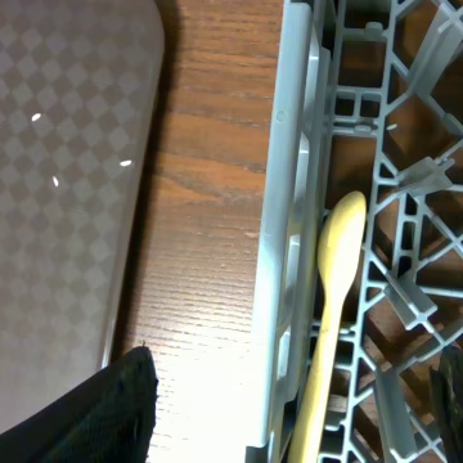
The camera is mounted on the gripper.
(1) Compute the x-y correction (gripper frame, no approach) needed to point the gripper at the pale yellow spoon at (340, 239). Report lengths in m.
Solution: 0.025 m to the right, 0.020 m down
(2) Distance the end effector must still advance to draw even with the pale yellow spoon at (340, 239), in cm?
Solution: 11.6 cm
